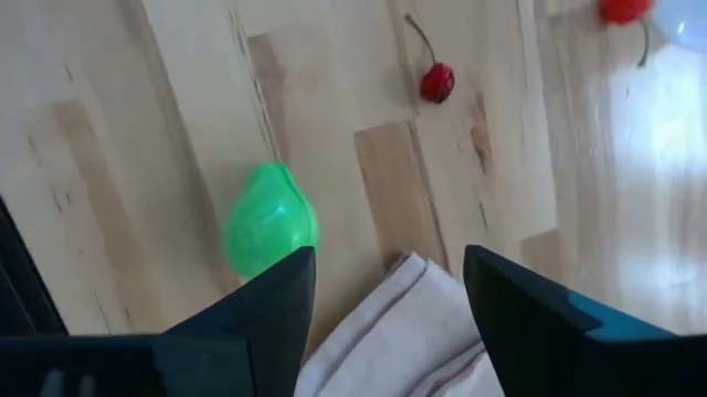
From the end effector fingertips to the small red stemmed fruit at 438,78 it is fourteen centimetres.
